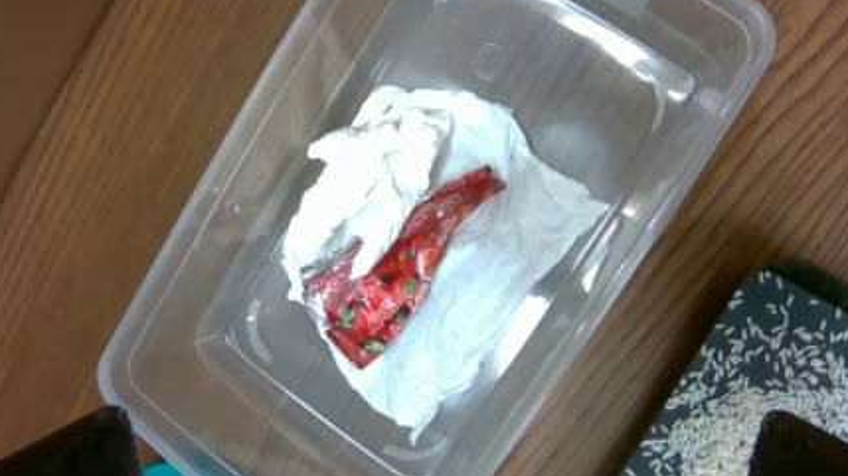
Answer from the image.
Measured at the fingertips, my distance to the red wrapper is 28 centimeters.
